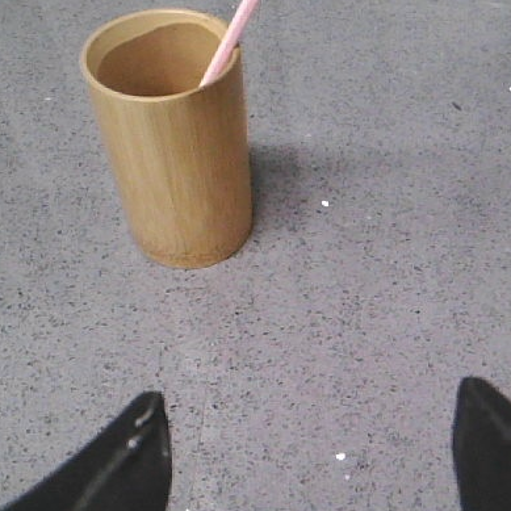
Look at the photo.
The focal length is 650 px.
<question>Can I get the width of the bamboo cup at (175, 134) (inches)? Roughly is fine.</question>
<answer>Somewhere near 3 inches.</answer>
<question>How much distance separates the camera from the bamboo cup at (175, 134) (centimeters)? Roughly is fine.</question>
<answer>It's about 32 centimeters away.</answer>
